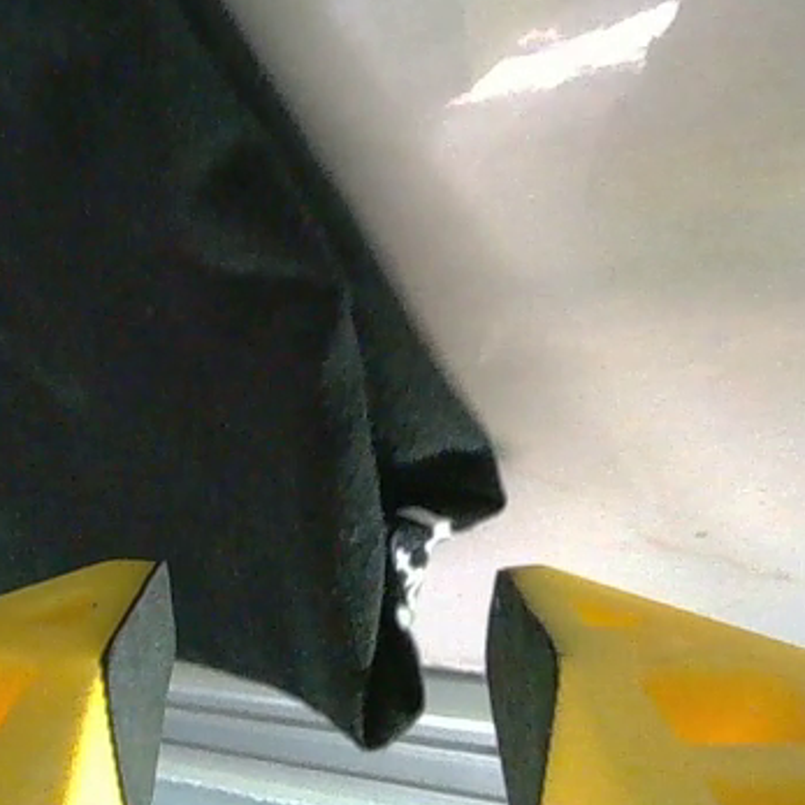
- Fingertips: closer than 0.39 m to the metal rail at (256, 773)? Yes or no?
- yes
